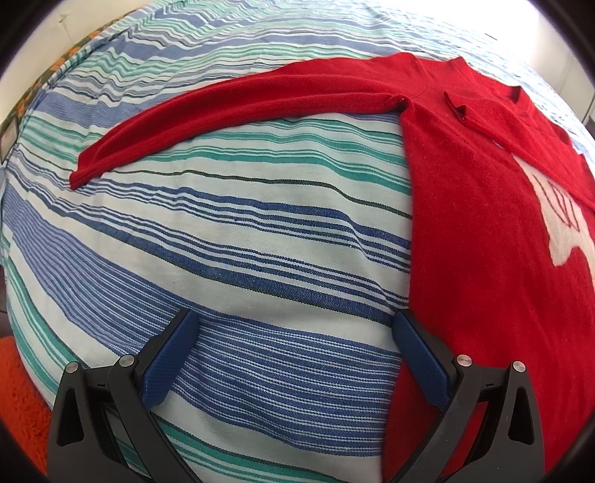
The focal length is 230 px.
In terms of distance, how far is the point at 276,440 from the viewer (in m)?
0.072

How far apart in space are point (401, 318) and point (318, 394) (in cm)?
4.8

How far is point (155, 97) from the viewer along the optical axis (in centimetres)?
19.3

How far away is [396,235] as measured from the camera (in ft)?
0.348

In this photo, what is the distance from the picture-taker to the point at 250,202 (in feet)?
0.375

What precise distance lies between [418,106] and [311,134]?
97 mm

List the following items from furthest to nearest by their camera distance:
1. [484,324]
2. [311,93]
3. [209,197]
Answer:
[311,93]
[209,197]
[484,324]

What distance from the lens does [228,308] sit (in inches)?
3.79

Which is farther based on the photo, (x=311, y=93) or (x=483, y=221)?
(x=311, y=93)

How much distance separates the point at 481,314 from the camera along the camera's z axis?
0.085 metres

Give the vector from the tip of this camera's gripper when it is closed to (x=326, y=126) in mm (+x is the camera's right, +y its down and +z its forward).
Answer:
(17, -115, 4)

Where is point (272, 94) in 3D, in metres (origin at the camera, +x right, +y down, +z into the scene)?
(-0.023, -0.124, 0.153)

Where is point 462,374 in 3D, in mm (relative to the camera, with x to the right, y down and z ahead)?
(56, 44, 56)

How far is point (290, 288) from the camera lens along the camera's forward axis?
0.095 meters

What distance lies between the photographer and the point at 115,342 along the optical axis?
8.5 centimetres

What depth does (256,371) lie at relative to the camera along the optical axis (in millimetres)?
85

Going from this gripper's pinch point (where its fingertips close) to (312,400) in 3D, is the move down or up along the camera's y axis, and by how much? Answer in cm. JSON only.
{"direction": "down", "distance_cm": 2.8}

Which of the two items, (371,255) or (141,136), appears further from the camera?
(141,136)

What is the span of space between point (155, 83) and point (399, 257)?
37.0 cm

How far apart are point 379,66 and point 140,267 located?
0.925ft

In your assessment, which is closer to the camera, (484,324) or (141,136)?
(484,324)

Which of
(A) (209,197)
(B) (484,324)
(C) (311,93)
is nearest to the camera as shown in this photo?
(B) (484,324)

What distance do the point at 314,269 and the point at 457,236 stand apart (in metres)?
0.079

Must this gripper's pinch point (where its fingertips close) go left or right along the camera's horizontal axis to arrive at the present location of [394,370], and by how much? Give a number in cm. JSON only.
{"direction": "right", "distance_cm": 4.1}

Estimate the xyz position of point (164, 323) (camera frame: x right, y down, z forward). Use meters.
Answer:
(-0.067, 0.037, 0.094)

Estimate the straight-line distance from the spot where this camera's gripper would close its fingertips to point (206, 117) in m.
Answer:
0.160

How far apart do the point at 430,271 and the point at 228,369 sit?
104 millimetres
